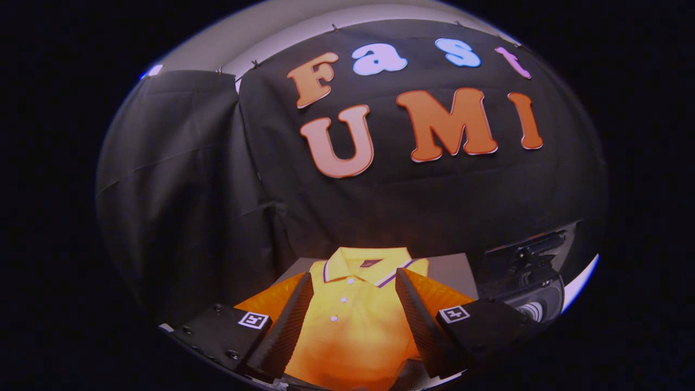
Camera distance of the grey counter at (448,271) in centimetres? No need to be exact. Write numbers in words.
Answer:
Twenty-eight centimetres
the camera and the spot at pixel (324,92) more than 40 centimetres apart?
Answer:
Yes
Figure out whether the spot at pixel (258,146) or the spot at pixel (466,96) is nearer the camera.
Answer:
The spot at pixel (466,96)
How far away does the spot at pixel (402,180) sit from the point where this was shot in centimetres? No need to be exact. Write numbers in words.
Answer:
Seventy-two centimetres
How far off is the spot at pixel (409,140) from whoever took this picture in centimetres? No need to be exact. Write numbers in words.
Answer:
Sixty-five centimetres
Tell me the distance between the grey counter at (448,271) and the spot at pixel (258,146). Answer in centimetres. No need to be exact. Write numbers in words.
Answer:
Ninety-eight centimetres
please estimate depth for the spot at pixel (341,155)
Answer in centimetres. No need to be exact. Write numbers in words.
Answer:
Seventy-seven centimetres
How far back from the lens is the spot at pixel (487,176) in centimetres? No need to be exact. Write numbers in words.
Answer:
Fifty-eight centimetres
